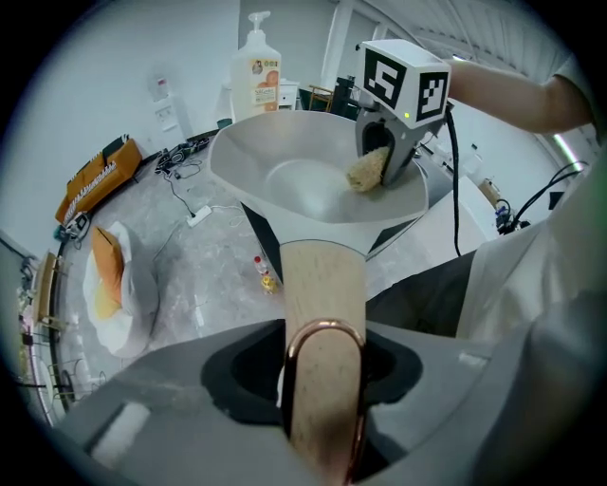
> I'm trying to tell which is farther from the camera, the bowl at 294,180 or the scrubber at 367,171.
bowl
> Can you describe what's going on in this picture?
A gripper in the foreground holds a pale pan by its wooden handle, while a second gripper with black-and-white markers holds a rough tan piece inside the pan. A person's arm is visible at the right, and a pump bottle stands behind the pan. The room has a grey floor with loose cables and an orange-brown piece of furniture by the wall.
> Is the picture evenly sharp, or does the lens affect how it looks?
Fisheye distortion, dark corners, slightly soft
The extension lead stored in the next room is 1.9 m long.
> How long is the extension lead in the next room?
1.9 m
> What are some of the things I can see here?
Pan, pump bottle, marker cube, grippers, cables, person's arm
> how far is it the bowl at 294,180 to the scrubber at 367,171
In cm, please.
12.7
